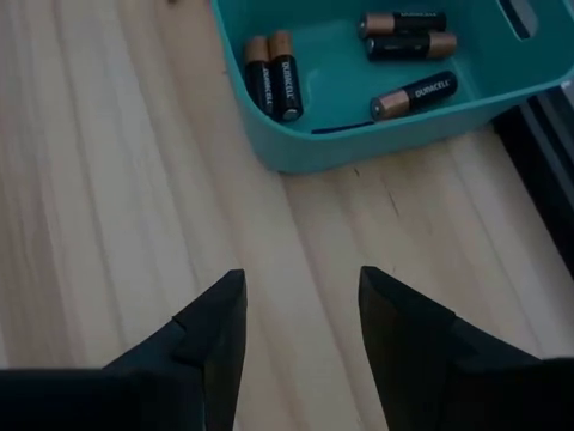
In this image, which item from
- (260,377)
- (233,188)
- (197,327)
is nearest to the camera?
(197,327)

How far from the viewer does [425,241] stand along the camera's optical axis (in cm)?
20.5

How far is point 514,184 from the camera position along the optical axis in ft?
0.73

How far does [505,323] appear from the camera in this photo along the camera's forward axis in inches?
7.84

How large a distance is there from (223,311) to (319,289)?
0.386 feet

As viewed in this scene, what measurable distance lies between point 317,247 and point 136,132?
111mm

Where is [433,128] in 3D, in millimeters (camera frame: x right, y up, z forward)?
(66, 39, 181)

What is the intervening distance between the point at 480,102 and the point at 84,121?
18.7 centimetres

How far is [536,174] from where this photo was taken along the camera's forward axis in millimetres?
214

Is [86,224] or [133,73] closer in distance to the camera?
[86,224]

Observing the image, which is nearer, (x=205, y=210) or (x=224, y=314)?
(x=224, y=314)

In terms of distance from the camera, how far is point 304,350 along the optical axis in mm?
181

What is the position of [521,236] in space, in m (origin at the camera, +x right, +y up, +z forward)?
(0.123, -0.011, 0.214)

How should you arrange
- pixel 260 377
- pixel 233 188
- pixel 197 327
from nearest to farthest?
pixel 197 327
pixel 260 377
pixel 233 188

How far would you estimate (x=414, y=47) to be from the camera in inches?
8.81

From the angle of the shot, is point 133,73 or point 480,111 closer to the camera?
point 480,111

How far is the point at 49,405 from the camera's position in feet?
0.11

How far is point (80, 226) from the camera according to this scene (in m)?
0.18

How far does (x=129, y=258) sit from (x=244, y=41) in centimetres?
12.8

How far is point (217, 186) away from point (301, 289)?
0.07 m

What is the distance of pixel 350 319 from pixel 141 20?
7.88 inches

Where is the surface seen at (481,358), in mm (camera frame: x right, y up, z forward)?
(29, -22, 60)

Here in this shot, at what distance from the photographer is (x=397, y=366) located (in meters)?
0.08
